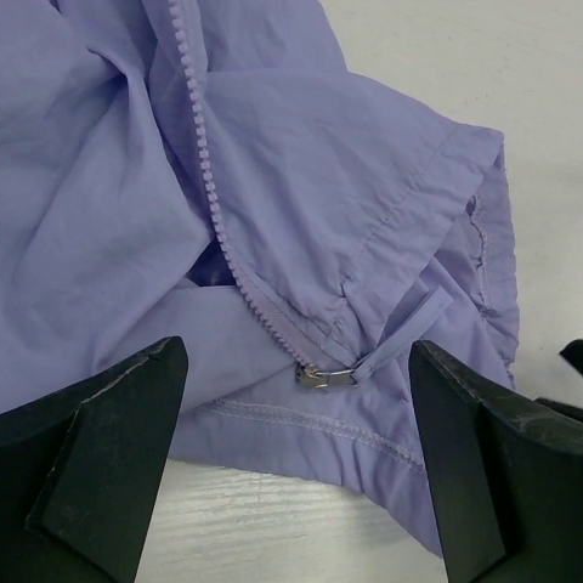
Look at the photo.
In the direction the gripper is pointing, how far off is the small metal zipper slider? Give it in inches. Just the number.
0.7
With respect to the gripper, is the zipper teeth located on the left or on the right?
left
Quick check: fingertips to the zipper teeth, along the approach axis, how far? Give it in inches. Just the number.
1.3
